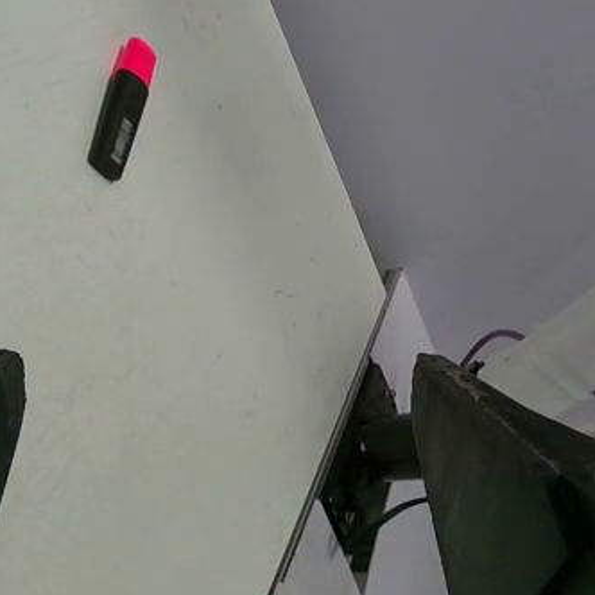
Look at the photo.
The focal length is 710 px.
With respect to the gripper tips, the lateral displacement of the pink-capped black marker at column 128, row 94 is 68 mm to the left.
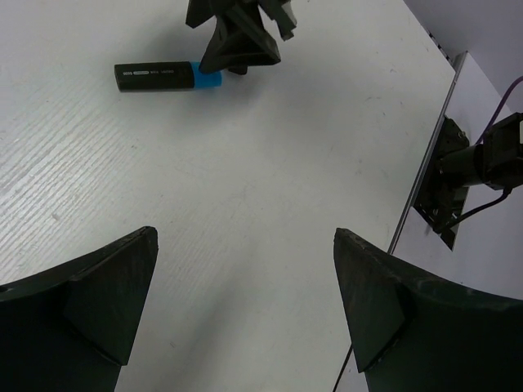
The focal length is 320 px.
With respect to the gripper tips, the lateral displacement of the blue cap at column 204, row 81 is 49 mm to the left.
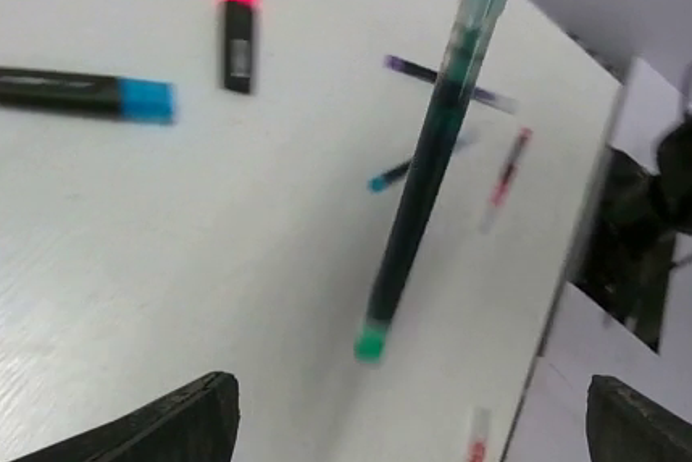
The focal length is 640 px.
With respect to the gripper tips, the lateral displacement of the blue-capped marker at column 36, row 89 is 239 mm to the left.
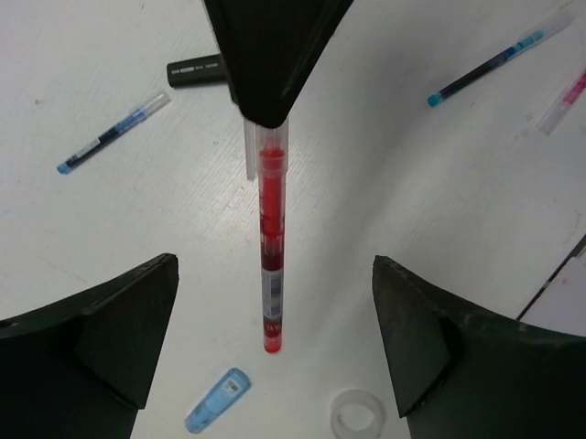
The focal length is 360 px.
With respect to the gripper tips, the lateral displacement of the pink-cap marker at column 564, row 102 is 260 mm to the right.
